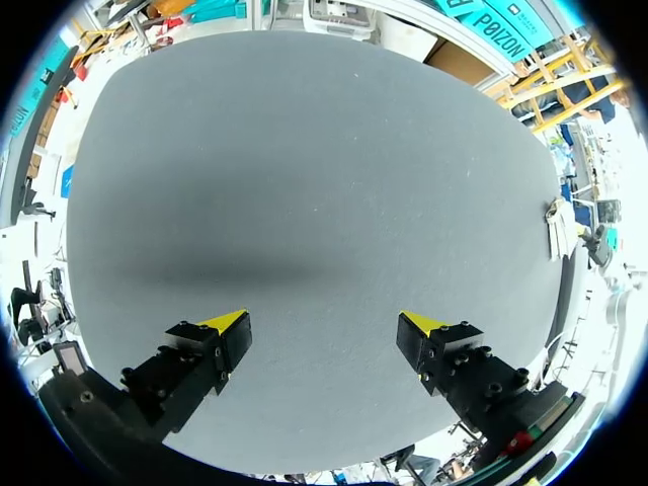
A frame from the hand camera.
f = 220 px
Question: the depth at point column 235, row 238?
Answer: 18.9 cm

Question: Depth to point column 486, row 162, please.
Answer: 25.8 cm

Question: Checking: how far is point column 315, row 349 from point column 486, row 162?
Answer: 37.1 cm

